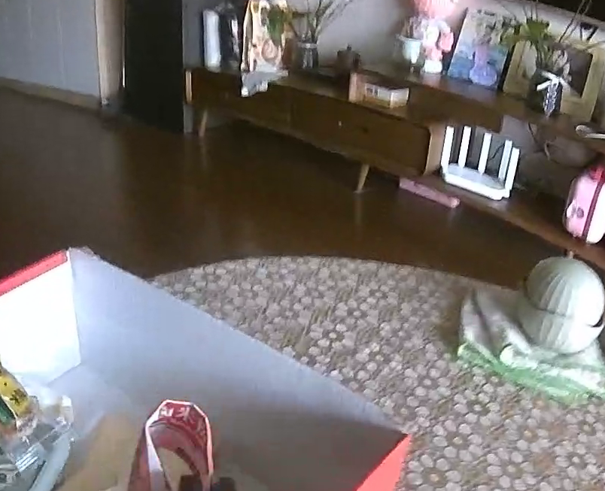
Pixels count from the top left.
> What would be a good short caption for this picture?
Open box in a living room
> What's the distance from my viewpoint to point (569, 20)? Report lengths in m. Return JSON.
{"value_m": 1.63}
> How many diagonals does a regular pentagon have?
A regular pentagon has five diagonals.
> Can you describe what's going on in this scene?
An open box with a pale inside and red edges sits in the foreground, holding a few items including a red and white printed strap. Behind it are a round patterned rug on a dark floor and a low wooden cabinet. The cabinet holds plants, pictures and a white router.
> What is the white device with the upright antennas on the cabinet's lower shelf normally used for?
It looks like a router, which is used to provide a wireless internet connection.
> Which is farther out, the red box @ (266, 386) or the point @ (175, 439)? Return JSON.
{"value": "red box"}
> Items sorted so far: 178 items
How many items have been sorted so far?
178 items
